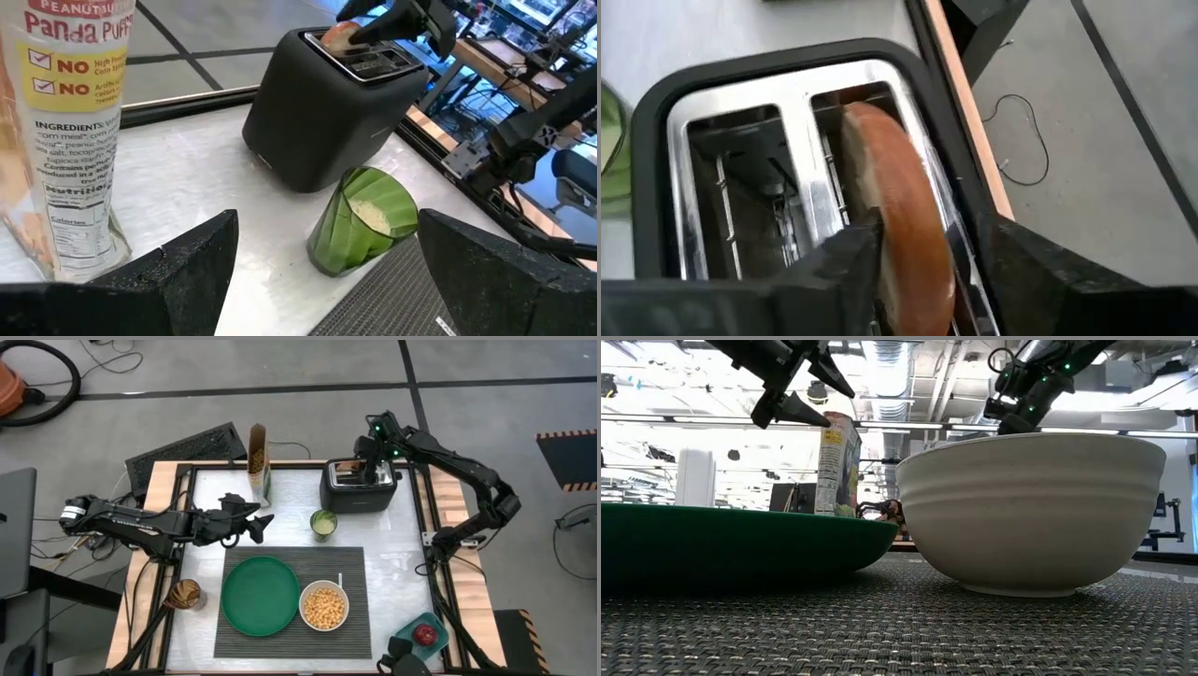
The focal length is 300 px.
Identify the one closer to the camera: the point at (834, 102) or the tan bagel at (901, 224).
the tan bagel at (901, 224)
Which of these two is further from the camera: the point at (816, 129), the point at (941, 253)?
the point at (816, 129)
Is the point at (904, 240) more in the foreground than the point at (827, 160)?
yep
